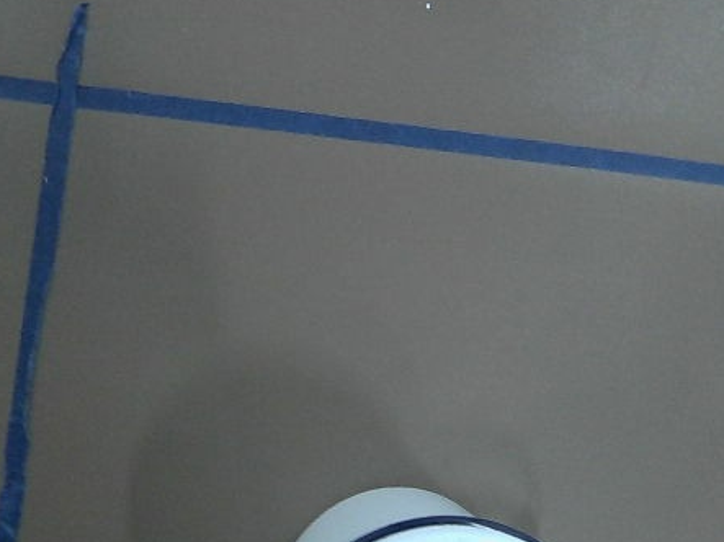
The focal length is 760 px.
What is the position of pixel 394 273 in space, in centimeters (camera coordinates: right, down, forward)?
(1.4, 0.1, 32.6)

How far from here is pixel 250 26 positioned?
13.07 inches

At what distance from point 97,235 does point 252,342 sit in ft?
0.25

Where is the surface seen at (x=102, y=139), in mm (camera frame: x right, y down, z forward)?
(-108, -54, 320)

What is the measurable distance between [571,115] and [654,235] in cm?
6.6

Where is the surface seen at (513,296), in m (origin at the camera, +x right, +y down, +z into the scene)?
(0.066, 0.011, 0.330)

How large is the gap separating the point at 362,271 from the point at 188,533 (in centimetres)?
12.9

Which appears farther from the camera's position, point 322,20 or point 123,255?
point 322,20

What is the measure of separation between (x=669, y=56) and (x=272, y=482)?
260 millimetres

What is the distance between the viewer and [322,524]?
0.979 ft

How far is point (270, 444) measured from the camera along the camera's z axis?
1.024 feet

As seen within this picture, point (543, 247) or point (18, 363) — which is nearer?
point (18, 363)

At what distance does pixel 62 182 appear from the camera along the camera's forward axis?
1.038 ft

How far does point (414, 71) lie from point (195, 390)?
0.17 meters

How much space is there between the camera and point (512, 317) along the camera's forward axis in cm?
32.9

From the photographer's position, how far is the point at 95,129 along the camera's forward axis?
32.0 cm

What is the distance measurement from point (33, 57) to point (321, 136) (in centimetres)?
12.2

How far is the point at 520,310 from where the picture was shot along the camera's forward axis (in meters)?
0.33

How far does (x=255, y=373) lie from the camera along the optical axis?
315mm

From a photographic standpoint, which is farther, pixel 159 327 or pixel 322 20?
pixel 322 20

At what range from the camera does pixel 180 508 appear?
1.002 ft
